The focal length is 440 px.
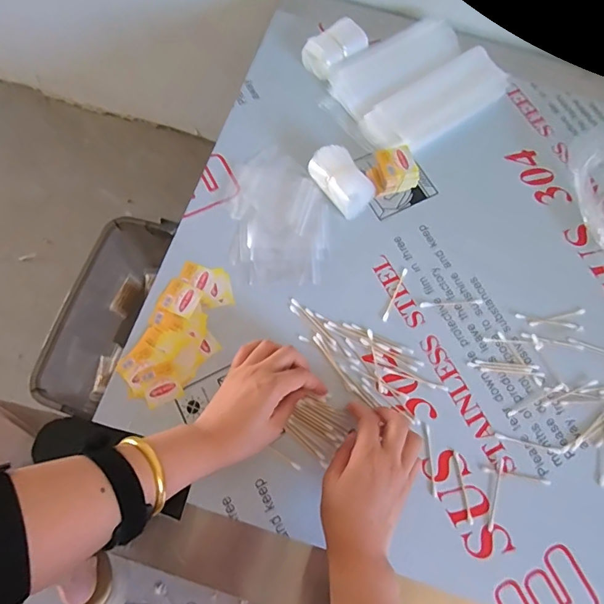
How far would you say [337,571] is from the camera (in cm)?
35.7

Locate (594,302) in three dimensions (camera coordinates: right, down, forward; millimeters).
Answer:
(351, 1, 534)

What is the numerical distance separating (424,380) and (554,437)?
150 mm

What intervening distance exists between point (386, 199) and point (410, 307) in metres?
0.14

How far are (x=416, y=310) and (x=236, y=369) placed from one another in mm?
220

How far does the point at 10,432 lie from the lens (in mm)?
461

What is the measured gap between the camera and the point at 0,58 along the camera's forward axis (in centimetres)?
104.4

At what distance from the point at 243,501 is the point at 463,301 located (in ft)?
1.09

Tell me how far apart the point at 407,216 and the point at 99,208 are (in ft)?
2.49

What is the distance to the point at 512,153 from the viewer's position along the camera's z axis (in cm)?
59.6

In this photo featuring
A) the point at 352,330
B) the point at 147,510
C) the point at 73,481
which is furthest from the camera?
the point at 352,330

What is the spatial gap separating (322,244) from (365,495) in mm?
284

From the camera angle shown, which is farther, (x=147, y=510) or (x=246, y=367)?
(x=246, y=367)

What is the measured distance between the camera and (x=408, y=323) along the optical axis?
0.52 metres

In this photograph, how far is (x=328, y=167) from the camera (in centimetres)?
53.4

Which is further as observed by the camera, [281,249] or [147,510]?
[281,249]

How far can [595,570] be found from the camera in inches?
18.06

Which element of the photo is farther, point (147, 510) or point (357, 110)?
point (357, 110)

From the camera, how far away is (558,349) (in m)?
0.51

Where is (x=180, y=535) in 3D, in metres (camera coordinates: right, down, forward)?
(-0.232, 0.446, 0.848)

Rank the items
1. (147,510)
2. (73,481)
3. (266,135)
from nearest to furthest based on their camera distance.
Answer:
(73,481) < (147,510) < (266,135)

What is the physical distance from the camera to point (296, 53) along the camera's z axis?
0.63m

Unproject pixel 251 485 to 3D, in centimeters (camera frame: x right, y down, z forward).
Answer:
(-5.2, 19.0, 46.0)
